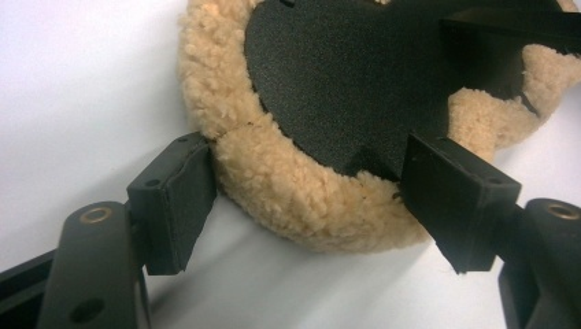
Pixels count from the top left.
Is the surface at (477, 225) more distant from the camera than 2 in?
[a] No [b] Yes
[b] Yes
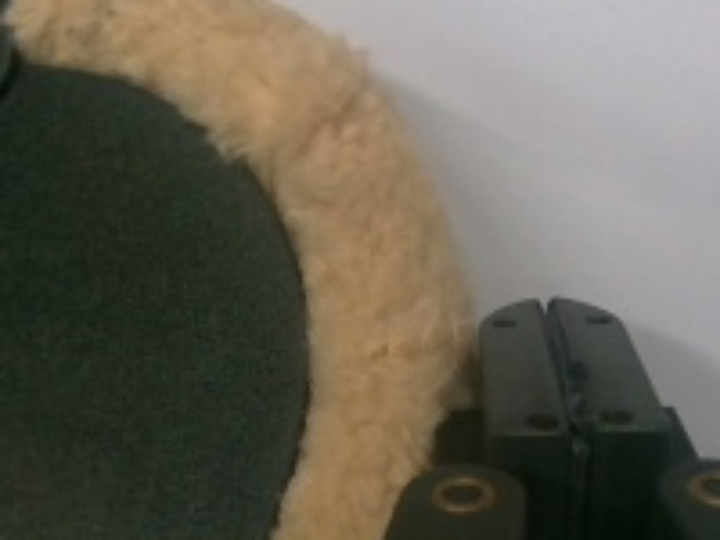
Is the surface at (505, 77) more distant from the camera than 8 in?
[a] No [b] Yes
[a] No
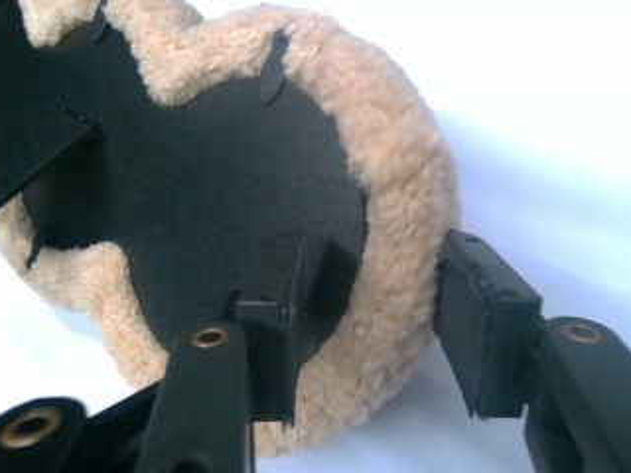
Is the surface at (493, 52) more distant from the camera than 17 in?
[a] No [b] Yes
[a] No
